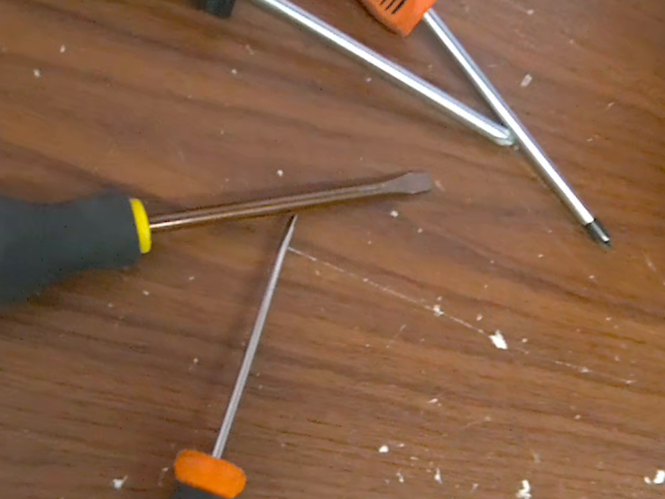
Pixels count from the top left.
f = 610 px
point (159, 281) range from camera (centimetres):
18
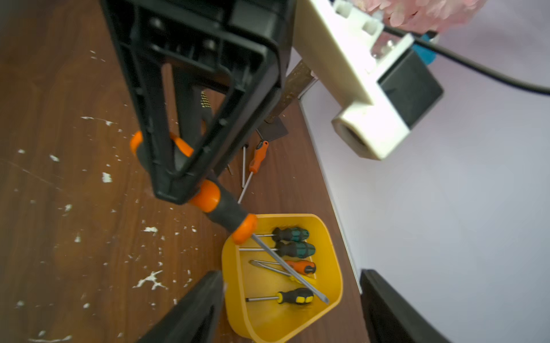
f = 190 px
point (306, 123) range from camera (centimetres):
83
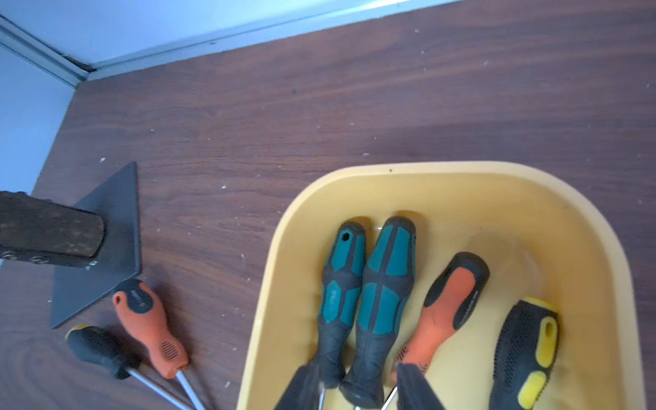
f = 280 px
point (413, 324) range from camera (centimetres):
18
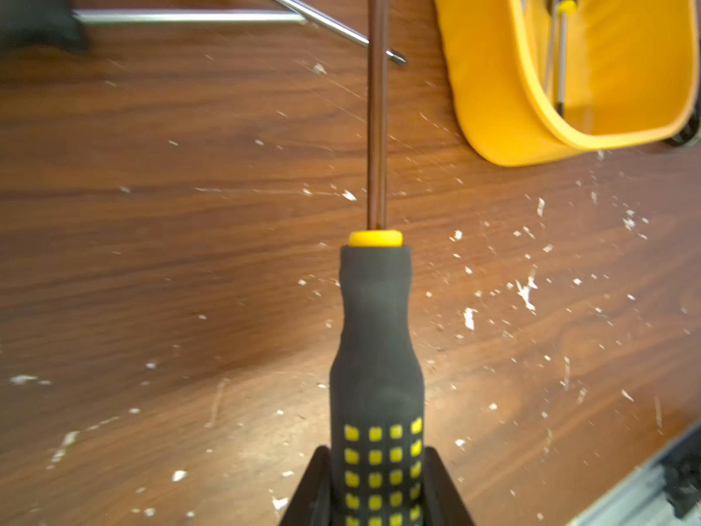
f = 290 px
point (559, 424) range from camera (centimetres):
23
